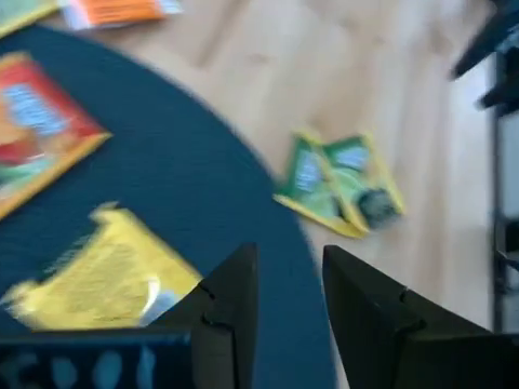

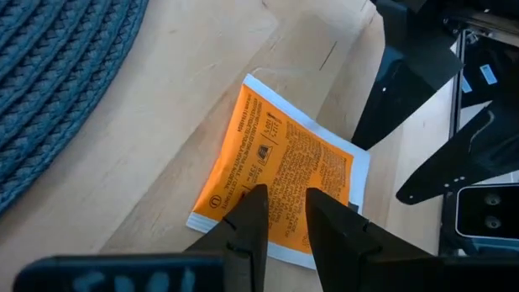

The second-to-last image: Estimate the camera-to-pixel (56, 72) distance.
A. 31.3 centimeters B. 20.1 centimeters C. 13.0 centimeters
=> B.
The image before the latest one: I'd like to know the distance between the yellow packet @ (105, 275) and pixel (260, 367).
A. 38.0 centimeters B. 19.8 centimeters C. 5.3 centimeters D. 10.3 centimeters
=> D.
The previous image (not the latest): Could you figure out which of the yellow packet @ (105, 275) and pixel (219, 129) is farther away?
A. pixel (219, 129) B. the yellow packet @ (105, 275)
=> A.
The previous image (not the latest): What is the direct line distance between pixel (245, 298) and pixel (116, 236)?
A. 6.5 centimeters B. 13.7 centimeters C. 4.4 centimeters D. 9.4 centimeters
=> B.
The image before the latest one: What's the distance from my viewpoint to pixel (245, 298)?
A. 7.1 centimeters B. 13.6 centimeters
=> A.
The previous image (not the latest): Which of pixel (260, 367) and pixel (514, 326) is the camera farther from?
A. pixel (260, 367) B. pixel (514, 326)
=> B.
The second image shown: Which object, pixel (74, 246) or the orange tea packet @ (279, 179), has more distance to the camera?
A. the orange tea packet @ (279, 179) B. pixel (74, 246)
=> A.
